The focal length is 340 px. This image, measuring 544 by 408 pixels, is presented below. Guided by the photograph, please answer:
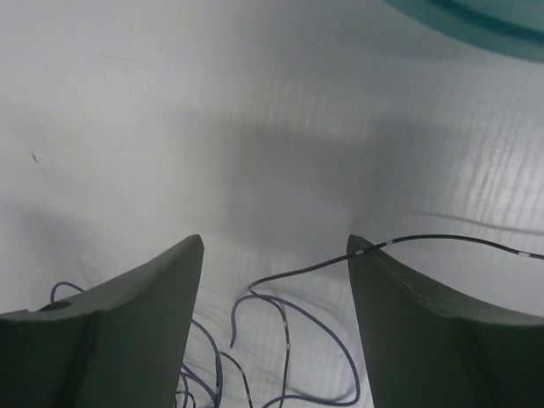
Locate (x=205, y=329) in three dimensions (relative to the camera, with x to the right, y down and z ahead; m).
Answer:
(-0.038, 0.072, 0.196)

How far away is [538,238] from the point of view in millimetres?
131

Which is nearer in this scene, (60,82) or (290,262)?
(290,262)

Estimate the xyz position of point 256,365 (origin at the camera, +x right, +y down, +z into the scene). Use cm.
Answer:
(-0.8, 9.0, 18.9)

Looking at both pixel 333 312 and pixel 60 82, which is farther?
pixel 60 82

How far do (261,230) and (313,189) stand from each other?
0.03 m

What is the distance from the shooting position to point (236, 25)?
153mm

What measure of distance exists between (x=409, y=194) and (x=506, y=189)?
0.117 ft

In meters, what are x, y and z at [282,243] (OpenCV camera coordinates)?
(0.005, 0.019, 0.168)

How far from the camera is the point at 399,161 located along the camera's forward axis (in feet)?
0.47

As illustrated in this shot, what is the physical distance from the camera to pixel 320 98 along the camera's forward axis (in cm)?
14.8

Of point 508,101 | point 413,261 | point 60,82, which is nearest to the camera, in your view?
point 508,101

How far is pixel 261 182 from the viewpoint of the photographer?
0.17 metres

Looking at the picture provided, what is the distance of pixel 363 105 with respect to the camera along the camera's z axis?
0.467ft

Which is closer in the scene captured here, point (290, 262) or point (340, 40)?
point (340, 40)

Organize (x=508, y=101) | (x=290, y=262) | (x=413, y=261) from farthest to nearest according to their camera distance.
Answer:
(x=290, y=262) → (x=413, y=261) → (x=508, y=101)

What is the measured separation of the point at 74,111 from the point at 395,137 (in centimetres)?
17.4

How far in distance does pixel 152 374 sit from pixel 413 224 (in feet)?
0.37

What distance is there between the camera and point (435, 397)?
70mm

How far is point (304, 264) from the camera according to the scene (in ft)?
0.55

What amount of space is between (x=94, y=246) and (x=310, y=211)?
0.458ft

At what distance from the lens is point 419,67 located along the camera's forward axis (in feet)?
0.43

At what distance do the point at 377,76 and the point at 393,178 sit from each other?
0.138 feet
